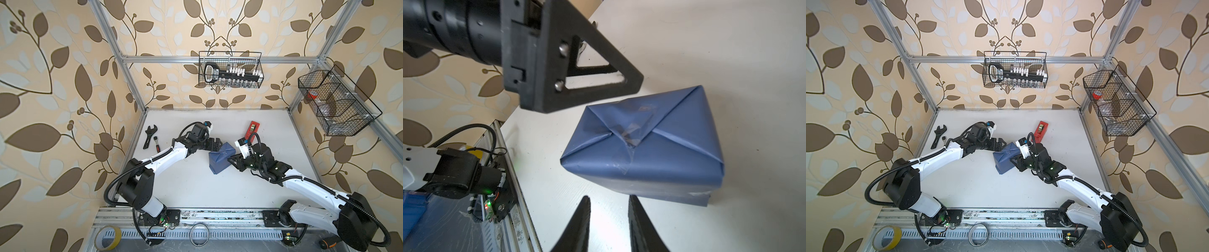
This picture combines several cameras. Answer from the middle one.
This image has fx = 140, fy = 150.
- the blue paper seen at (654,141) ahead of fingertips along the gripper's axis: 0.034 m.
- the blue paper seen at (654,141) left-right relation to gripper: Right.
